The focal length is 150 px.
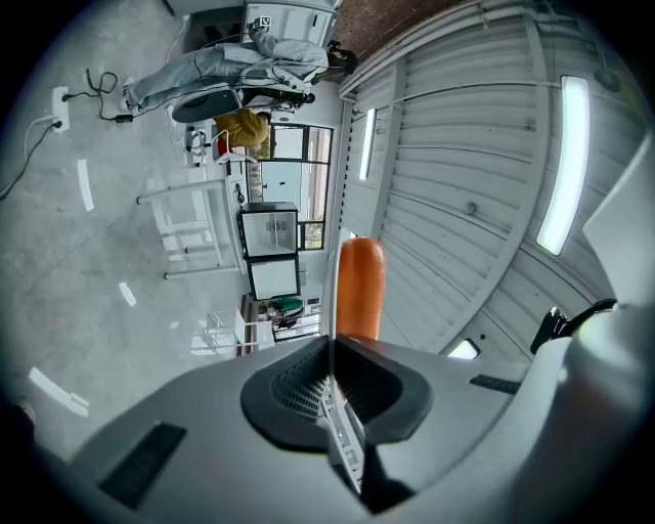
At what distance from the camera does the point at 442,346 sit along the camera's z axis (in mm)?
1413

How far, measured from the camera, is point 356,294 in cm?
12.2

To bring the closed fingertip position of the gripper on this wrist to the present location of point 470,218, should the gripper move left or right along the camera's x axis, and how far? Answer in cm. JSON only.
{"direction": "right", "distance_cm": 144.1}

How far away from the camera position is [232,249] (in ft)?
3.639

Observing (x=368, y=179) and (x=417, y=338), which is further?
(x=368, y=179)

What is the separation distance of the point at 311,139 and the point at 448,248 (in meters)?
3.902

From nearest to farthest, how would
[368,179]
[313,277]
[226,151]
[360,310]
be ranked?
[360,310]
[226,151]
[368,179]
[313,277]

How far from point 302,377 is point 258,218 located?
1.459 meters

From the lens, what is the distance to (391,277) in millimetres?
2570

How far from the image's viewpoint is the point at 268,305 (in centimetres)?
470.0

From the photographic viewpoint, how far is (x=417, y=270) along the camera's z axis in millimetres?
2023

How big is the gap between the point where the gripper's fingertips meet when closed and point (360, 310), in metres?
0.025

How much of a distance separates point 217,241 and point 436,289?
7.985 feet

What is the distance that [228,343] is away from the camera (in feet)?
6.789

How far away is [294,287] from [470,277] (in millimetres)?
1827

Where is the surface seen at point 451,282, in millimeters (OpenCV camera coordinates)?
(1432, 264, 1518)

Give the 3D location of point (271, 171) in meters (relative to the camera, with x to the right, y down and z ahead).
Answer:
(-1.251, -1.959, 3.023)

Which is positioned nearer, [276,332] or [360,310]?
[360,310]

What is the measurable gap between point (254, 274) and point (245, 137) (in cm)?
174.3

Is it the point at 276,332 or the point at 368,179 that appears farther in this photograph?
the point at 276,332

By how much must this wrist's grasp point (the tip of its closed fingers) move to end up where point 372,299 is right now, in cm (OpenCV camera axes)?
(2.8, -2.1, 1.4)

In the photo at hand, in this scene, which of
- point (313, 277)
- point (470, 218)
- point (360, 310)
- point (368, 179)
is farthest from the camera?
point (313, 277)

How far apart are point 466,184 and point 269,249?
2.096 metres

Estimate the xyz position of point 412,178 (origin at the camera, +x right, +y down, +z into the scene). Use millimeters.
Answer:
(1168, -1137, 1851)

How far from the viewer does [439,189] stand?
151.9 cm

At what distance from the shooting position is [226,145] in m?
1.390

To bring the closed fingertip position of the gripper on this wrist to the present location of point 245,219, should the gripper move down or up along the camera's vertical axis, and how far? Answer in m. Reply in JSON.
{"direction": "up", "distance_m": 0.371}
